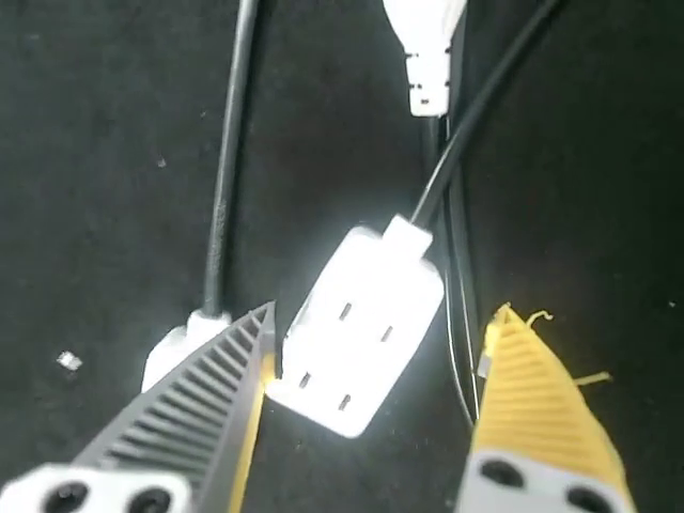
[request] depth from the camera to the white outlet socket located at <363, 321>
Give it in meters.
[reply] About 0.114m
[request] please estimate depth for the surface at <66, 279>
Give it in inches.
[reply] About 5.6in
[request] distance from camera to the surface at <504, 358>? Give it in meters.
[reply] About 0.106m
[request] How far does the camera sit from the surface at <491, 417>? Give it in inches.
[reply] About 3.6in
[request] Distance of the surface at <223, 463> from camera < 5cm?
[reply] No
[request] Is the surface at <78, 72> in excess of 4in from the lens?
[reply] Yes
